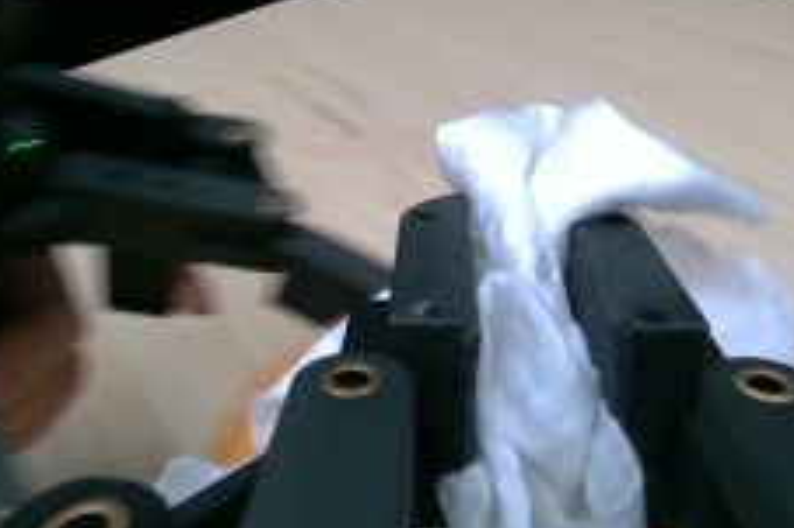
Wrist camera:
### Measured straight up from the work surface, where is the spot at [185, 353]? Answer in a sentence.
Measured up from the work surface, the spot at [185, 353] is at 0.0 inches.

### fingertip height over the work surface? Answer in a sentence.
The tool tip's height over the work surface is 5.3 inches.

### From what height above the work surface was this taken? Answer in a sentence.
The camera is 8.2 inches above the work surface.

